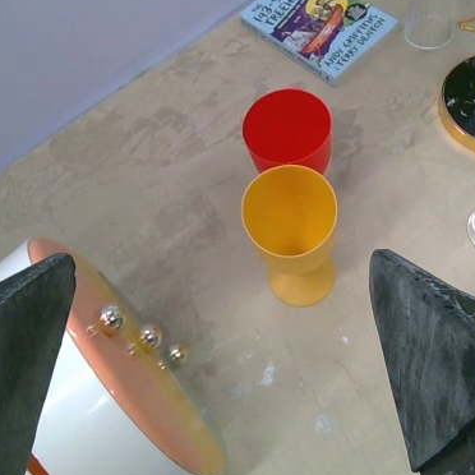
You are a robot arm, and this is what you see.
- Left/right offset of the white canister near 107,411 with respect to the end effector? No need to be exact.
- left: 7cm
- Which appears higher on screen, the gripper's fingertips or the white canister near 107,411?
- the gripper's fingertips
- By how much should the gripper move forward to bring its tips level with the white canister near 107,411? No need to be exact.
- around 1cm
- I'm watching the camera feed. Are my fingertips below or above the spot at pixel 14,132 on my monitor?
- below
